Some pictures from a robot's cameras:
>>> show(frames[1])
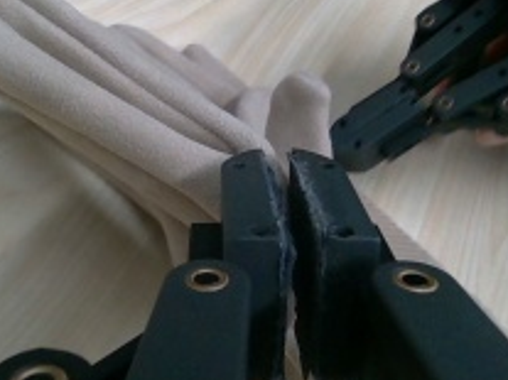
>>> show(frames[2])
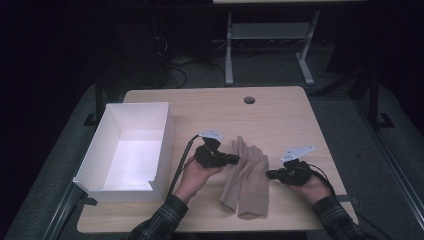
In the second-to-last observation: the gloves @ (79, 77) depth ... 12.3 centimetres
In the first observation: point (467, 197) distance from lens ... 27.6 centimetres
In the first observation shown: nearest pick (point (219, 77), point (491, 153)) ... Point (219, 77)
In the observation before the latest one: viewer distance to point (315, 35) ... 29.2 centimetres
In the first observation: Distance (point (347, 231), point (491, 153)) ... 25.6 centimetres
